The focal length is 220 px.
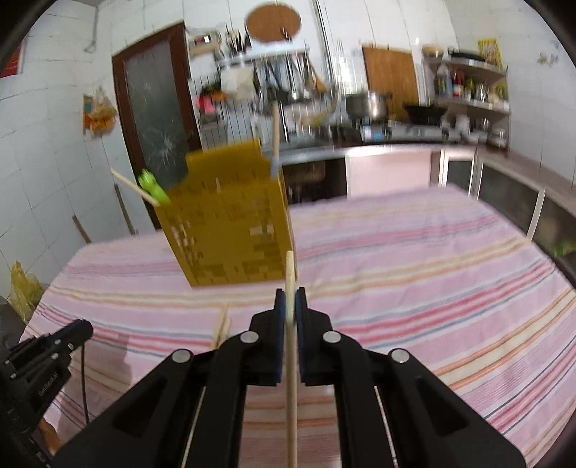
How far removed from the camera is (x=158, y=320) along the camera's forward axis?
0.236 metres

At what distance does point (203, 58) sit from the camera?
1.049 meters

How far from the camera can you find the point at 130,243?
431 millimetres

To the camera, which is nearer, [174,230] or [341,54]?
[174,230]

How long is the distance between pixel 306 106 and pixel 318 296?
4.507 ft

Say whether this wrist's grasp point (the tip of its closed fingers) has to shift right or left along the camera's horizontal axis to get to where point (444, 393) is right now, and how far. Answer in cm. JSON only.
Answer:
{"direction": "right", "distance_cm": 4.5}

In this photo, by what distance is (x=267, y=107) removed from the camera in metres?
1.202

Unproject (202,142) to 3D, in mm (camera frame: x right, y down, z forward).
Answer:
(-599, -654, 1371)

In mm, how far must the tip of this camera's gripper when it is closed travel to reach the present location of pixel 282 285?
143

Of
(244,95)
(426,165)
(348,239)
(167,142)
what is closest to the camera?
(348,239)

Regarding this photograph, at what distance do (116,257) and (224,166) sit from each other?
347 mm

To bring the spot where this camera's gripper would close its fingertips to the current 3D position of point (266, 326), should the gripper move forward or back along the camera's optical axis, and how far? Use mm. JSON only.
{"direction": "back", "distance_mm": 45}

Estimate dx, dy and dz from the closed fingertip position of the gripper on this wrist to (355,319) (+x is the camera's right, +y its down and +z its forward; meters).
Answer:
(0.066, 0.046, 0.075)

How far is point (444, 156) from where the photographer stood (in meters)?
0.952

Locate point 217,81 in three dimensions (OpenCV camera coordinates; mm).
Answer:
(-446, -978, 1099)

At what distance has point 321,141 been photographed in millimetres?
1206

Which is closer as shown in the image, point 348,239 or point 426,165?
point 348,239

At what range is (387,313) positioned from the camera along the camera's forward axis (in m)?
0.201

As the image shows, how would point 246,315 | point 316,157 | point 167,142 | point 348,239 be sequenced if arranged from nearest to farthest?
point 246,315 → point 348,239 → point 316,157 → point 167,142

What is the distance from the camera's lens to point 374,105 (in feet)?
3.154

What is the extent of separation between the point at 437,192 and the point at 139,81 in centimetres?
190.9

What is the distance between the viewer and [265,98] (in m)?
1.165

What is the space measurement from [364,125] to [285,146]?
468 mm

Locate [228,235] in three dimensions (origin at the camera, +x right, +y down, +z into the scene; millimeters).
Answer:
(-69, -1, 246)

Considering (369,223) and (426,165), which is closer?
(369,223)

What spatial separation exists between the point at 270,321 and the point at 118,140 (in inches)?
77.02

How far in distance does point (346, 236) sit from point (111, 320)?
38.5cm
